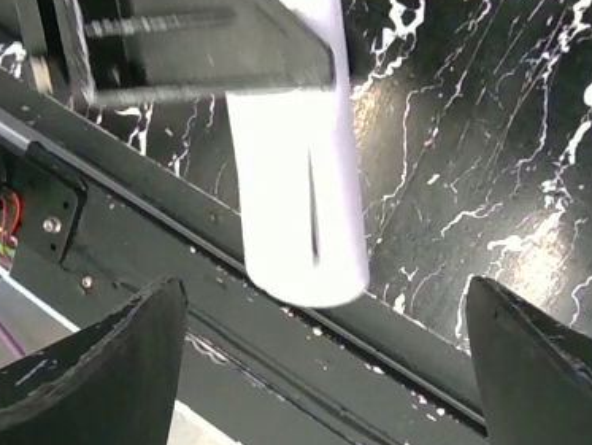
From this vantage point, how far off is pixel (127, 283)? A rough figure will do.
Answer:
Approximately 506 mm
Say the depth of pixel (327, 409). A rough figure will do.
Answer:
Approximately 448 mm
Would you say pixel (49, 64) is behind pixel (343, 332), depth-wise, from the camera's view? Yes or no?
Answer:
No
Distance of pixel (319, 261) from the lens? A rough figure will do.
Answer:
Approximately 219 mm
I need to know: is pixel (230, 412) nearer the camera than pixel (434, 359) is? Yes or no?
Answer:
No
how far apart pixel (230, 412) and pixel (327, 409)
A rough figure will do.
Answer:
Approximately 81 mm
